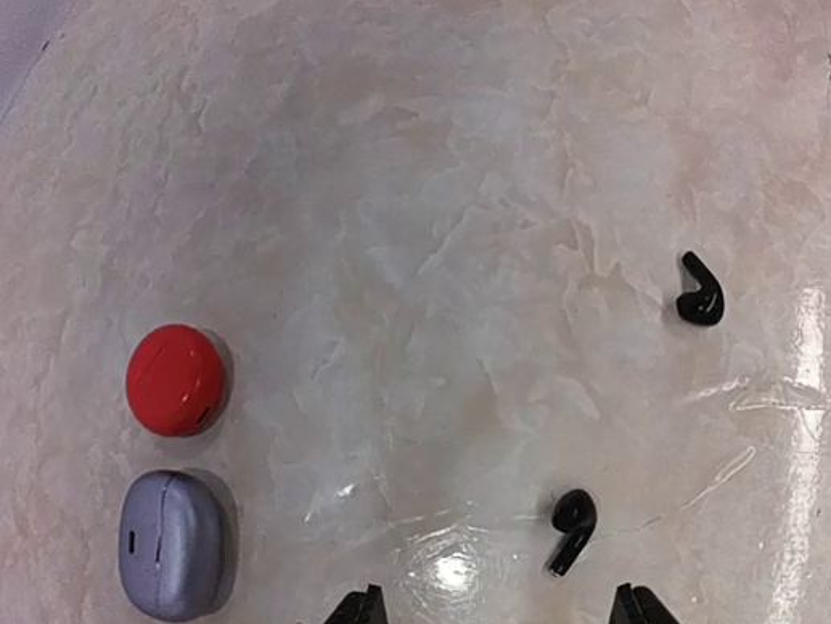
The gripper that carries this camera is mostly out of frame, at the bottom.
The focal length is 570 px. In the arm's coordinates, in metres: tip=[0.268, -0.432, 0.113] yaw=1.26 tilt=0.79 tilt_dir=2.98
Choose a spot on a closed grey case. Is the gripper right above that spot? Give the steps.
Closed grey case: at (177, 521)
Spot straight below the gripper: (539, 565)
Gap right in the picture: about -0.136 m
Gap up in the picture: about 0.012 m
Picture right, in the arm's axes = (cos(yaw), sin(yaw)) = (cos(1.26), sin(1.26)) = (0.306, 0.952)
Picture up, in the arm's axes = (-sin(yaw), cos(yaw)) = (-0.952, 0.306)
Move = gap right * picture right + gap up * picture up = -0.136 * (0.306, 0.952) + 0.012 * (-0.952, 0.306) = (-0.053, -0.126) m
New position = tip + move = (0.268, -0.432) + (-0.053, -0.126) = (0.215, -0.558) m
Length of the move = sqrt((-0.053)^2 + (-0.126)^2) = 0.137 m
Lined up (within 0.02 m)? 0.137 >= 0.02, so no
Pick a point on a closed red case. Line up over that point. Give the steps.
Closed red case: at (177, 380)
Spot straight below the gripper: (539, 565)
Gap right in the picture: about -0.147 m
Gap up in the picture: about 0.071 m
Picture right, in the arm's axes = (cos(yaw), sin(yaw)) = (cos(1.26), sin(1.26)) = (0.306, 0.952)
Picture up, in the arm's axes = (-sin(yaw), cos(yaw)) = (-0.952, 0.306)
Move = gap right * picture right + gap up * picture up = -0.147 * (0.306, 0.952) + 0.071 * (-0.952, 0.306) = (-0.113, -0.118) m
New position = tip + move = (0.268, -0.432) + (-0.113, -0.118) = (0.155, -0.550) m
Length of the move = sqrt((-0.113)^2 + (-0.118)^2) = 0.163 m
Lined up to begin with (within 0.02 m)? 0.163 >= 0.02, so no
